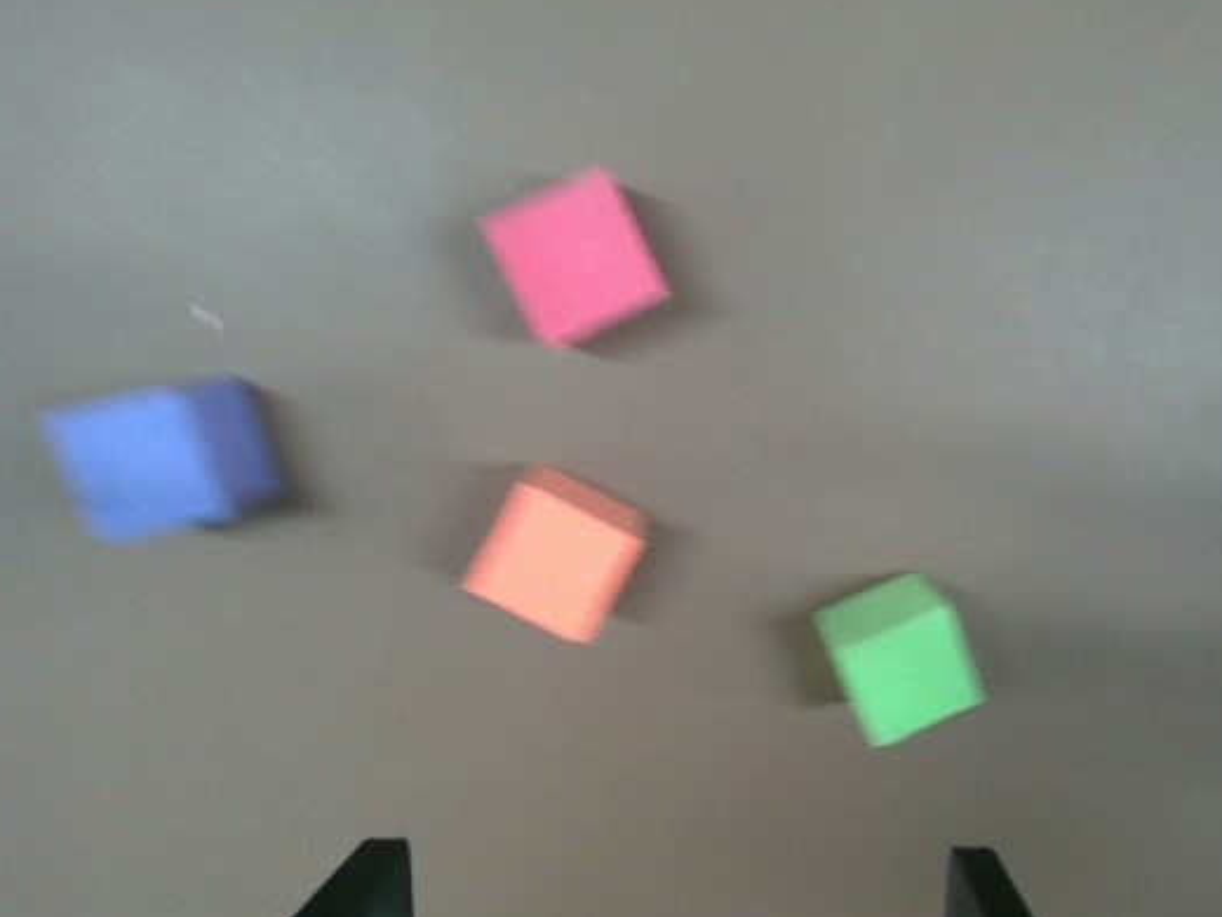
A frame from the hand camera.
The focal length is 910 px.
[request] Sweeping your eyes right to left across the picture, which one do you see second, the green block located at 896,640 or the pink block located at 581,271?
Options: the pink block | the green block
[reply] the pink block
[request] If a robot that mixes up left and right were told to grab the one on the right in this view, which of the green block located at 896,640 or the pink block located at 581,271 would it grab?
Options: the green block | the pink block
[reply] the pink block
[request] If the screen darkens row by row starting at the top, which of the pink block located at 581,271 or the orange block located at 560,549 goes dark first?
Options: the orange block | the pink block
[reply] the pink block
